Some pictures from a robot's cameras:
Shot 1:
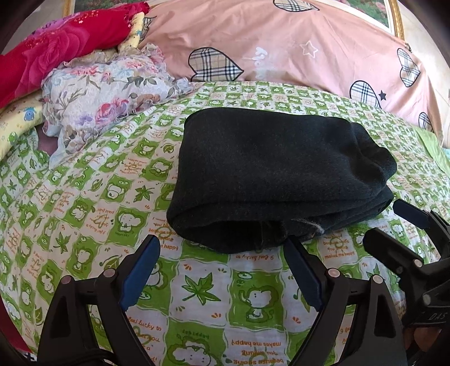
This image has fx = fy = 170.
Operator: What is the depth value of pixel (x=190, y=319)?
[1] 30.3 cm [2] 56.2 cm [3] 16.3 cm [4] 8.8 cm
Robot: [4] 8.8 cm
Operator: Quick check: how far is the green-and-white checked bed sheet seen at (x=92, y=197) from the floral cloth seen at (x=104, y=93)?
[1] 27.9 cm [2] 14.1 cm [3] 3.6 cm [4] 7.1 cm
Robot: [1] 27.9 cm
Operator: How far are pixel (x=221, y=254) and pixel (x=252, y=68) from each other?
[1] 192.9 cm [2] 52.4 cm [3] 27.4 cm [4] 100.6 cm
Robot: [2] 52.4 cm
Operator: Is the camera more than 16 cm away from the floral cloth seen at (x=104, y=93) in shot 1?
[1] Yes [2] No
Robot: [1] Yes
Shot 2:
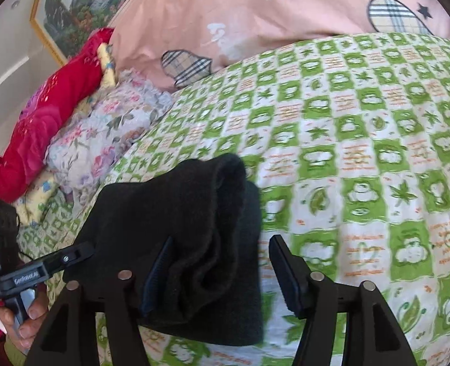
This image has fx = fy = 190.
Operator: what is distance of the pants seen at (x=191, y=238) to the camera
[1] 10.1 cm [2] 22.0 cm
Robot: [1] 10.1 cm
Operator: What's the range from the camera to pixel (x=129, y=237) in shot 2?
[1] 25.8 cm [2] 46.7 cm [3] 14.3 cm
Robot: [3] 14.3 cm
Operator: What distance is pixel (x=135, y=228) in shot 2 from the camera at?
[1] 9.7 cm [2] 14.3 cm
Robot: [2] 14.3 cm
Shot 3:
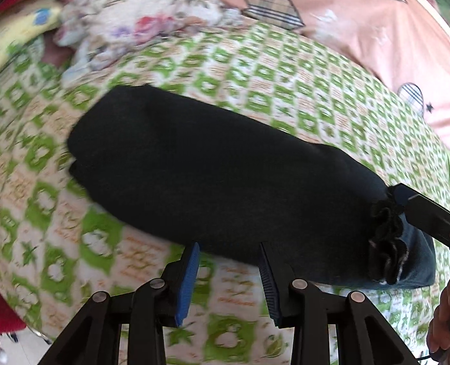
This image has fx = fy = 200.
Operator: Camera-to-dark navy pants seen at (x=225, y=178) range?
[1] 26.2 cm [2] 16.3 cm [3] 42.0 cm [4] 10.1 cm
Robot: [2] 16.3 cm
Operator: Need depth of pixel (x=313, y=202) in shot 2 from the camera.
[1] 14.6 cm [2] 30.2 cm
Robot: [1] 14.6 cm
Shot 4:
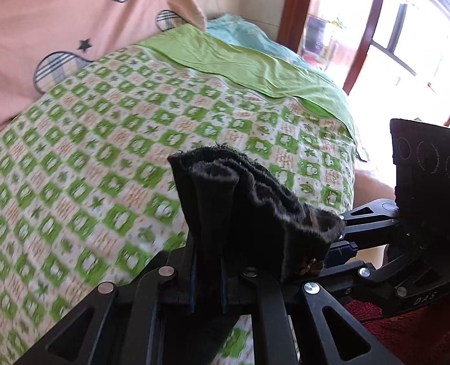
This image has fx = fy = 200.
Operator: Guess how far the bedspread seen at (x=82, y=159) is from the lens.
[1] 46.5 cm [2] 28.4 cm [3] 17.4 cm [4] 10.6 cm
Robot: [2] 28.4 cm
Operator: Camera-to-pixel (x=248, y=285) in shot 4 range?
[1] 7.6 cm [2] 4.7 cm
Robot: [1] 7.6 cm
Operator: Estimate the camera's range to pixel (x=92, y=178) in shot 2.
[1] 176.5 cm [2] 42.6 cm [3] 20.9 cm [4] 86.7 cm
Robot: [2] 42.6 cm
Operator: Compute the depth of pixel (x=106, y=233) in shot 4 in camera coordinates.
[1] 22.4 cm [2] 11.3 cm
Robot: [1] 22.4 cm
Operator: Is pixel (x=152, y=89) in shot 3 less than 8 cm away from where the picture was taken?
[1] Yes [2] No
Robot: [2] No
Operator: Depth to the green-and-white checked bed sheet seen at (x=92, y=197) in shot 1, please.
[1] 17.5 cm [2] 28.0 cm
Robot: [1] 17.5 cm
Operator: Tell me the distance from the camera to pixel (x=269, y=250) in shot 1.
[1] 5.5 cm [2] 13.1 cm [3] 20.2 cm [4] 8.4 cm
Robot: [2] 13.1 cm
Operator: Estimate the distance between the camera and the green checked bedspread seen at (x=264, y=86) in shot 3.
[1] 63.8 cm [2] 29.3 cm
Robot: [2] 29.3 cm
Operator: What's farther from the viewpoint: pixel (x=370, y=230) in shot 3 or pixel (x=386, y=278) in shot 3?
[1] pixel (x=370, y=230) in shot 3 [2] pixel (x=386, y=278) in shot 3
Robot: [1] pixel (x=370, y=230) in shot 3
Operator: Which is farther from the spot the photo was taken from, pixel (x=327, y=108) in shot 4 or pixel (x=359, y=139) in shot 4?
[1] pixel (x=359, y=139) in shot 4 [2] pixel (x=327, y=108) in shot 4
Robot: [1] pixel (x=359, y=139) in shot 4
